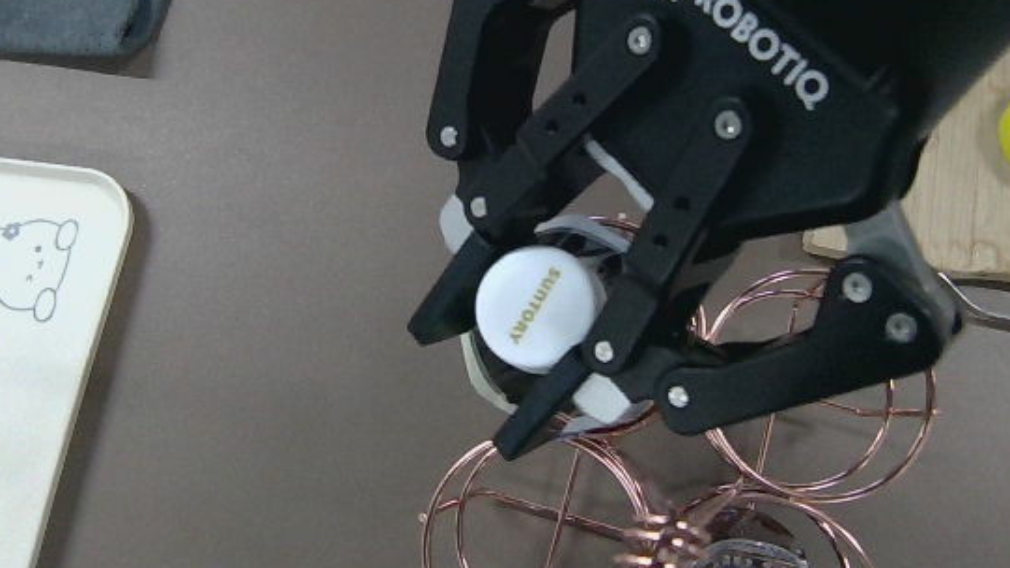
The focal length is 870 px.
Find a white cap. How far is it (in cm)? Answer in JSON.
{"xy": [534, 307], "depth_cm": 20.9}
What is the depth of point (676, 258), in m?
0.180
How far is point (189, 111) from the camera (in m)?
0.523
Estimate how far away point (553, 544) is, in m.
0.438
